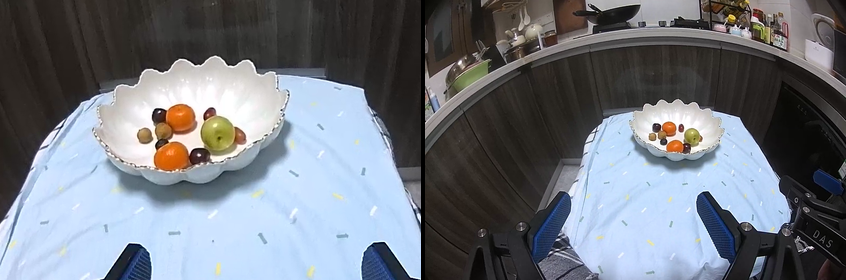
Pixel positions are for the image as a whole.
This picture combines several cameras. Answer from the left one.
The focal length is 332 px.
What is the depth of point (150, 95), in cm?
53.9
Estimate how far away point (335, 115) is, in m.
0.528
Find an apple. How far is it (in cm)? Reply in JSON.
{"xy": [218, 133], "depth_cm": 44.4}
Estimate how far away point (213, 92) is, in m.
0.557
